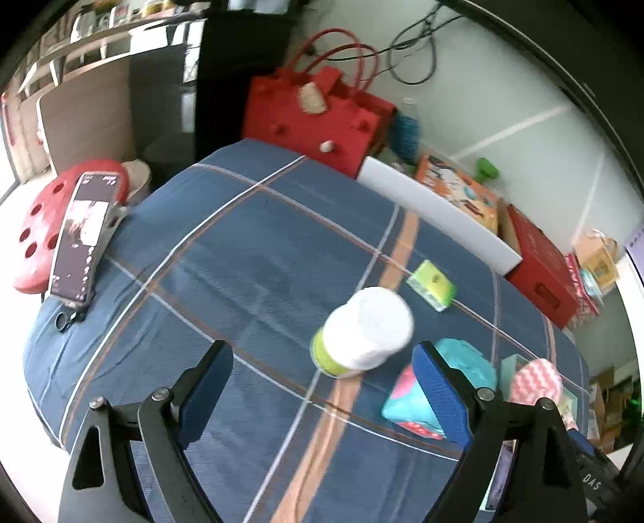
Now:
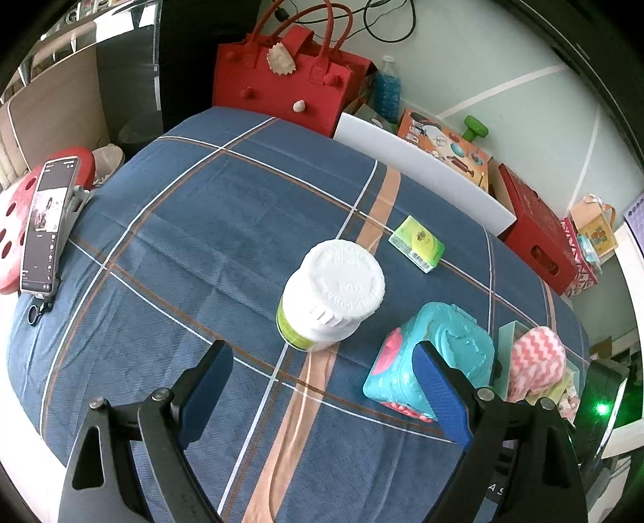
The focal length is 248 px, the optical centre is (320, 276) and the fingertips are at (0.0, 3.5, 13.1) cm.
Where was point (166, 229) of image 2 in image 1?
[208, 259]
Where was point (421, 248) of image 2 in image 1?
[435, 289]
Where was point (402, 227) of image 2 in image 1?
[419, 270]
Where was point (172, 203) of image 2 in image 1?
[213, 233]
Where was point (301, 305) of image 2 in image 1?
[344, 338]
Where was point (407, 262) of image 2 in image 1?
[422, 302]
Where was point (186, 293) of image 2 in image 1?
[228, 320]
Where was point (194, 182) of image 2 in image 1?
[233, 216]
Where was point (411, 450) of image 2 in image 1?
[422, 466]
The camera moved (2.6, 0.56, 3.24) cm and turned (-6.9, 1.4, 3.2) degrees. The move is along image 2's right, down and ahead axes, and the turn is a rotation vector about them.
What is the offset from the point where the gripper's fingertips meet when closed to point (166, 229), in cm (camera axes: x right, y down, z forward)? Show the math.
Same point in image 1: (208, 259)
Lens distortion: too large to triangulate
Depth ≈ 21.7 cm
Right of the camera ≈ -16.0 cm
Down from the camera ≈ -4.8 cm
Offset = (right, down, depth) − fingertips = (-16.0, -4.8, 21.7) − (0.0, 3.5, 13.1) = (-16.0, -8.3, 8.6) cm
Is that point where the fingertips would close? no
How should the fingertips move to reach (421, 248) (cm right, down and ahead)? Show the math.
Same point in image 1: (435, 289)
Lens distortion: small
Without the rotation = (435, 289) rotated by (6.9, -1.4, -3.2) degrees = (428, 253)
Shift in x = 428 − 421 = 7 px, too small to triangulate
Depth ≈ 27.4 cm
Right of the camera ≈ 11.8 cm
Down from the camera ≈ -3.4 cm
Offset = (right, down, depth) − fingertips = (11.8, -3.4, 27.4) − (0.0, 3.5, 13.1) = (11.8, -6.9, 14.3) cm
Is that point where the fingertips would close? no
